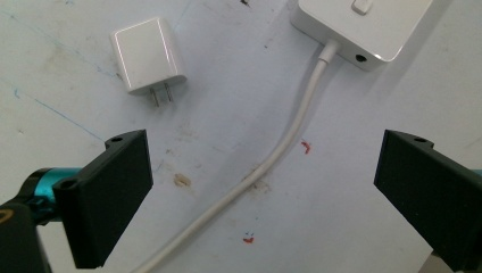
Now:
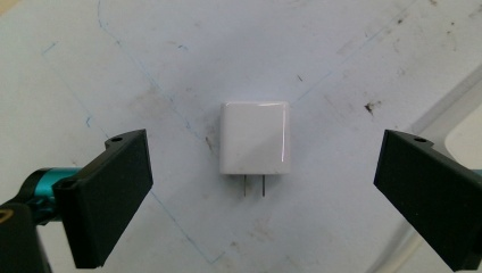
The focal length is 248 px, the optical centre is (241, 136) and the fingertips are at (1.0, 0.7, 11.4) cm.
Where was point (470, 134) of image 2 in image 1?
out of view
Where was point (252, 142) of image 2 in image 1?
[142, 59]
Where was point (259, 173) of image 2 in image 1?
[155, 81]
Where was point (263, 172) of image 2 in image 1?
[158, 79]
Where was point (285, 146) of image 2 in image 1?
[168, 50]
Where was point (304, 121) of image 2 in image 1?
[192, 31]
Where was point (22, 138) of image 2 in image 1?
out of view
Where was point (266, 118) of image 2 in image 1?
[146, 34]
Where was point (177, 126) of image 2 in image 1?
[91, 72]
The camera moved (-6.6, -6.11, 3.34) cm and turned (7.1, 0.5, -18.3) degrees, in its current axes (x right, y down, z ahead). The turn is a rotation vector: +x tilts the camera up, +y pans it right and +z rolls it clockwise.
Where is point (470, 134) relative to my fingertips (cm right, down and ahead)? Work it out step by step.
In image 1: out of view, so can't triangulate
Estimated depth ≈ 15.9 cm
Right of the camera ≈ 14.9 cm
Down from the camera ≈ -0.1 cm
Offset = (right, down, depth) − fingertips = (14.9, -0.1, 15.9) − (1.0, 0.7, 11.4) = (13.9, -0.8, 4.5) cm
Between the fingers? no
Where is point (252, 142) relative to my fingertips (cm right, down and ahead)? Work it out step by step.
In image 1: (142, 59)
Lens distortion: small
Corrected for the turn = (142, 59) rotated by (-7.1, -0.5, 18.3) degrees = (167, 65)
Parallax in x = 167 − 252 = -85 px
Pixels from centre = 167 − 241 = -74 px
Depth = (focal length × move right − pixels from centre × move ahead) / parallax = (248 × (-6.6) − (-74) × 3.34) / (-85) = (-1636.8 − (-247.16)) / (-85) = -1389.64 / (-85) = 16.3 cm
Right of the camera = (x − centre x) × depth / focal length = (252 − 241) × 16.3 / 248 = 0.7 cm
Down from the camera = (y − centre y) × depth / focal length = (142 − 136) × 16.3 / 248 = 0.4 cm
Offset = (right, down, depth) − fingertips = (0.7, 0.4, 16.3) − (1.0, 0.7, 11.4) = (-0.3, -0.3, 4.9) cm
Between the fingers? no
